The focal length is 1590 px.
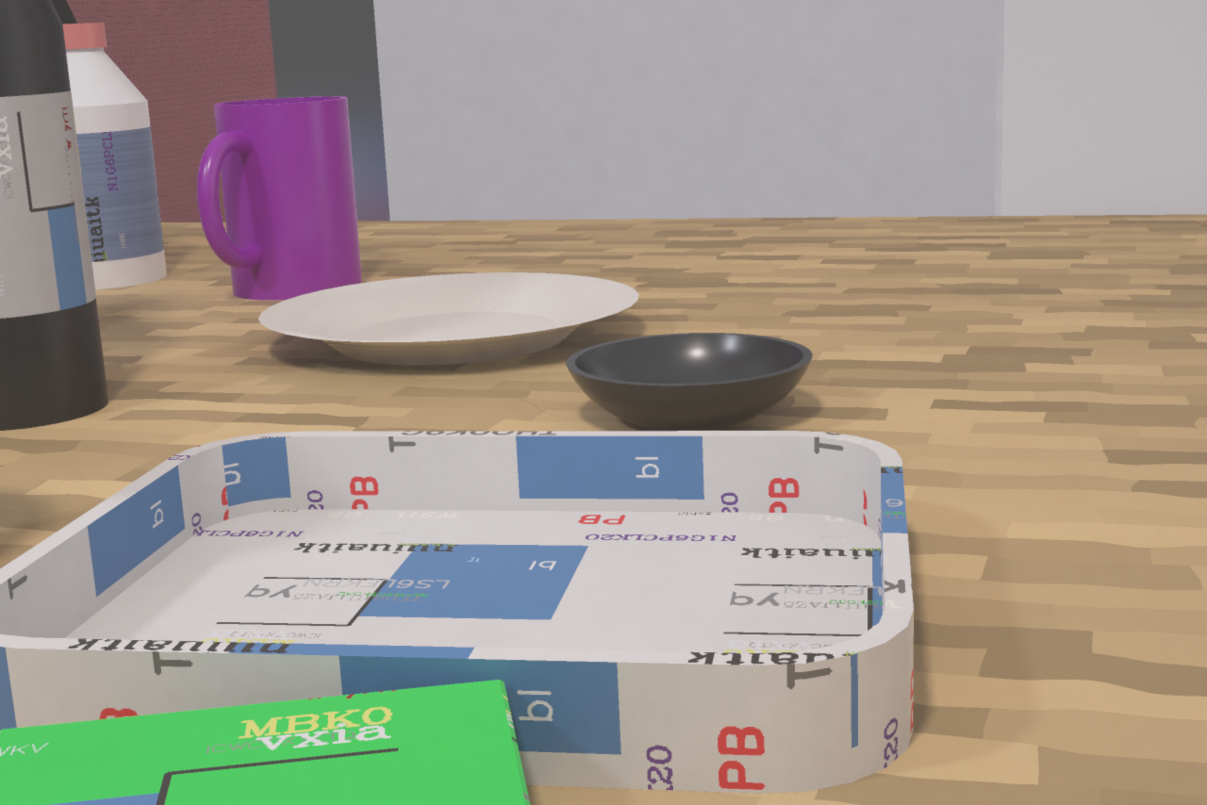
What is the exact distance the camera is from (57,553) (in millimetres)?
353

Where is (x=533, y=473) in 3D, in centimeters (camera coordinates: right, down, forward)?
(-1.9, 1.9, 43.0)

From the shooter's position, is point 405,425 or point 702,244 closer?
point 405,425

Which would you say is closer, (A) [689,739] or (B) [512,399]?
(A) [689,739]

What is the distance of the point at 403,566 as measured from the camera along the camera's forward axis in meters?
0.393

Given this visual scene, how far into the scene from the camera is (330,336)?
66.2cm

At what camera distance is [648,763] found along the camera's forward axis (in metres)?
0.280

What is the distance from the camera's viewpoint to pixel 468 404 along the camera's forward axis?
56.7 cm

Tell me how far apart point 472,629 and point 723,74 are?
1467 mm

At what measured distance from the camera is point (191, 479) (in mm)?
423

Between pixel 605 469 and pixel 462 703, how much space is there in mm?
162

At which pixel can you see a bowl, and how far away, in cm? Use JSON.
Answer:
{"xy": [689, 368], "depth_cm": 56.3}

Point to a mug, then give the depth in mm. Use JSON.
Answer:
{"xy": [282, 196], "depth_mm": 790}

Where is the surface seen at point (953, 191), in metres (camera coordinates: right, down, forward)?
(0.378, -0.227, 1.712)

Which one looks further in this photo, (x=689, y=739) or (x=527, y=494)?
(x=527, y=494)

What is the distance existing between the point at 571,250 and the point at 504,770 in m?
0.698

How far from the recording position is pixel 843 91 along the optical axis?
1.718 meters

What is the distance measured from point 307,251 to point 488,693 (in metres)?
0.556

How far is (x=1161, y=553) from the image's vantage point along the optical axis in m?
0.387
